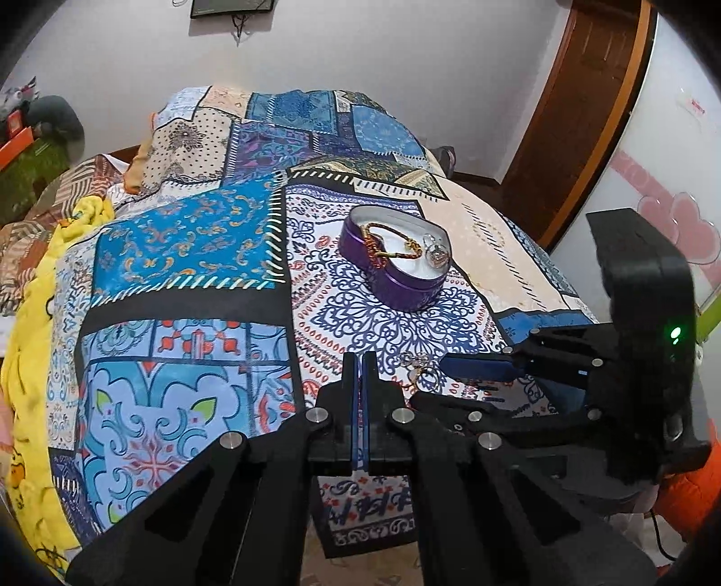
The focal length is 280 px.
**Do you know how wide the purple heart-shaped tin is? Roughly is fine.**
approx. 9cm

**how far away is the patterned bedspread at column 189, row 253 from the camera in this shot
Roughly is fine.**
approx. 21cm

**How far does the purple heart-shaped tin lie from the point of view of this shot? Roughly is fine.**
approx. 21cm

